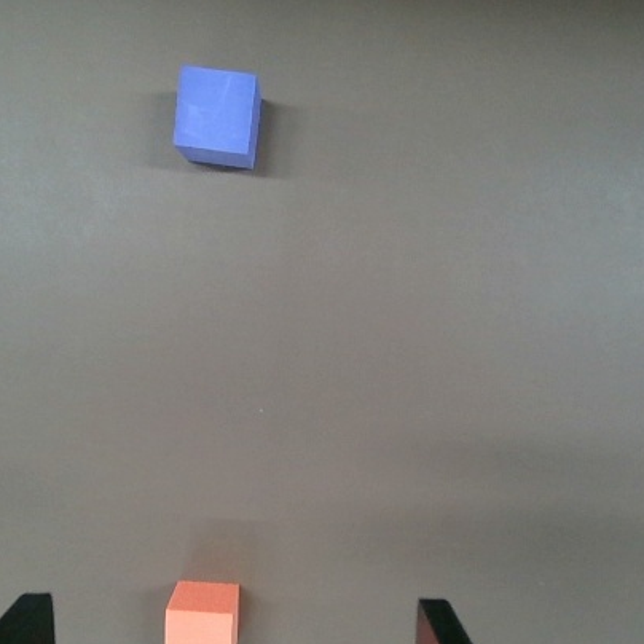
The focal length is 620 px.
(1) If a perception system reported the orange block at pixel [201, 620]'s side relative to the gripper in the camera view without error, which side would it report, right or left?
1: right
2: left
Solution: 2
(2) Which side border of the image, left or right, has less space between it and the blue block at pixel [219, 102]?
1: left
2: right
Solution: 1
